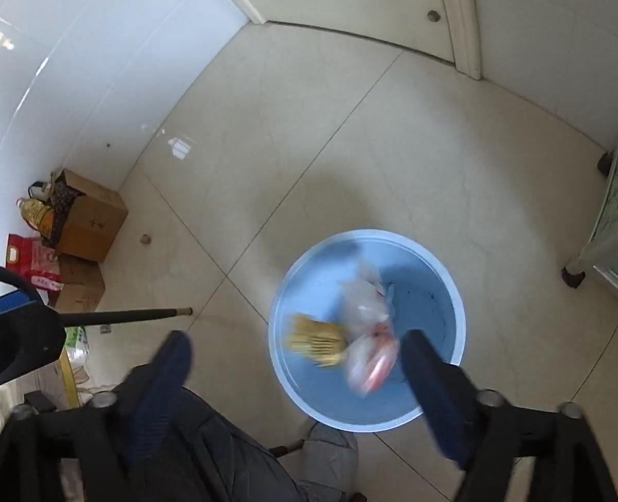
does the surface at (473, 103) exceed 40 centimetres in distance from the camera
yes
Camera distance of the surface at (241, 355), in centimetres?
74.4
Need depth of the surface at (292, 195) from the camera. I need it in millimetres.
792
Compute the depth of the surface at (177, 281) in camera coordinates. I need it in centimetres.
89.3
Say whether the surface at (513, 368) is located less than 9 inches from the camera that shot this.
no
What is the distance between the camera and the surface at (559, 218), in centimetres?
50.6
